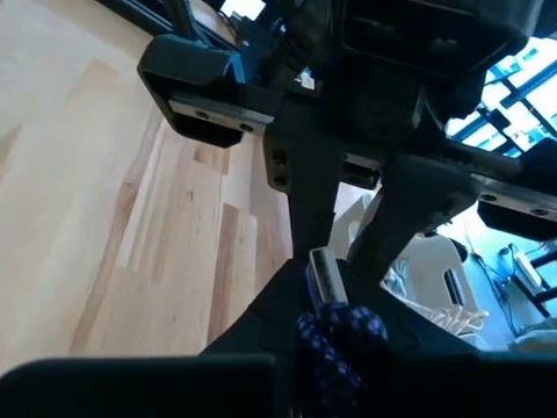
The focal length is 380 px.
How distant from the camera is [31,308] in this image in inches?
9.81

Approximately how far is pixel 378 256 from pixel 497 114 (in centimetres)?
277.4

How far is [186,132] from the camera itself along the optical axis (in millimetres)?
183

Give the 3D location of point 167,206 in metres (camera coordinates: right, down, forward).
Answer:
(-0.106, -0.003, 0.364)

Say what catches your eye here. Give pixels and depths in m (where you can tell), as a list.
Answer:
- cord (341, 331)
- silver plug (320, 275): 0.091 m

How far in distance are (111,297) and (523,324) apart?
10.600 feet

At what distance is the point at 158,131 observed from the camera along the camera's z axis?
41.0 cm

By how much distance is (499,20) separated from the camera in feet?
0.31

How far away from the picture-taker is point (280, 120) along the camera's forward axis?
0.446ft

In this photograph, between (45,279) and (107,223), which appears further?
(107,223)

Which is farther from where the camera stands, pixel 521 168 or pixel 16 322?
pixel 16 322

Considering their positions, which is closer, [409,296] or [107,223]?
[107,223]

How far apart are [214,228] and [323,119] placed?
0.868 feet

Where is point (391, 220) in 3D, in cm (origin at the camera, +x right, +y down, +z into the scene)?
(4.0, 0.4, 13.2)

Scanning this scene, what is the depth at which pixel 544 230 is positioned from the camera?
0.16 meters

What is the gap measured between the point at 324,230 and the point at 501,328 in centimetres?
304.7

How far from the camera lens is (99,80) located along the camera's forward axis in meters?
0.40

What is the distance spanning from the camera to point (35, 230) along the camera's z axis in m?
0.28
